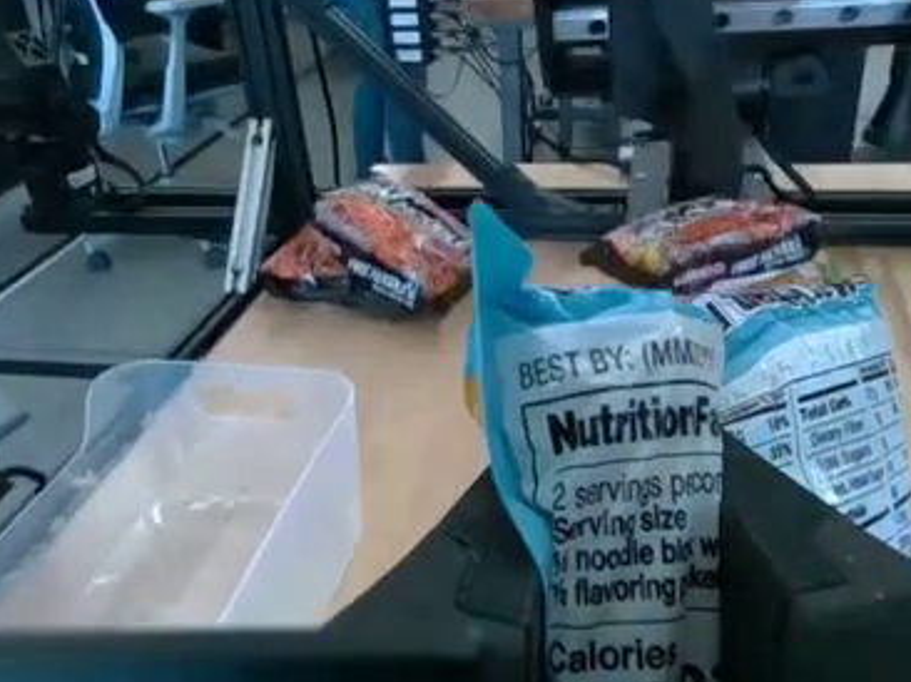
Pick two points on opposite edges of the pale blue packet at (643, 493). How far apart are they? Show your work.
True span ~ 2.2 cm
Endpoints: (499, 492), (721, 495)
Apparent span = sqrt((721 - 499)**2 + (495 - 492)**2) = 222 px
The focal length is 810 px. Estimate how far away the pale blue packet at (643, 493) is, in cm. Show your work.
Distance from the camera = focal length * true span / apparent span = 810 * 2.2 / 222 = 8.0 cm
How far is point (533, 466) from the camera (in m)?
0.08
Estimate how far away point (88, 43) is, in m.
2.30
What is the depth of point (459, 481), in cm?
43.8
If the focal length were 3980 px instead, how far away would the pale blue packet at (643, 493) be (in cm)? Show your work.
Distance from the camera = focal length * true span / apparent span = 3980 * 2.2 / 222 = 39.4 cm
